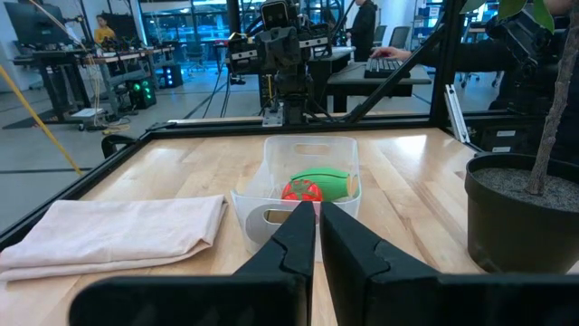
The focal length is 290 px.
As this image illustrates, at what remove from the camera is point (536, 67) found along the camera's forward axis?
26.61 inches

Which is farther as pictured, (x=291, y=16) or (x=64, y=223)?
(x=291, y=16)

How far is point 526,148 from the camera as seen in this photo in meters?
0.739

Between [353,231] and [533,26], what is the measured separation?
0.844 meters

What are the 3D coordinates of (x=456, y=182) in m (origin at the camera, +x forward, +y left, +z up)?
(0.470, -0.266, -0.027)

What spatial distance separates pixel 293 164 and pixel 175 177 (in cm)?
22.5

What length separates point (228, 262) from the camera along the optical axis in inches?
12.85

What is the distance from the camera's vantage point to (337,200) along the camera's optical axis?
40.8 centimetres

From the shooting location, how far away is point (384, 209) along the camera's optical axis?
0.408 meters

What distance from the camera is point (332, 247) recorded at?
86 millimetres

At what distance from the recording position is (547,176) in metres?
0.301

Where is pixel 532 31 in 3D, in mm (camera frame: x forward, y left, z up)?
(653, -542, 303)

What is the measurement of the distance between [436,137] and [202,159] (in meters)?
0.518

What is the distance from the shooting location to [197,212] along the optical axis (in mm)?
382

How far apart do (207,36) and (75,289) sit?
16.302ft

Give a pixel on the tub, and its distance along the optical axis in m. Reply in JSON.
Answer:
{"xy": [272, 210], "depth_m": 0.299}

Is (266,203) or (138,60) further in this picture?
(138,60)

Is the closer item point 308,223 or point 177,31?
point 308,223
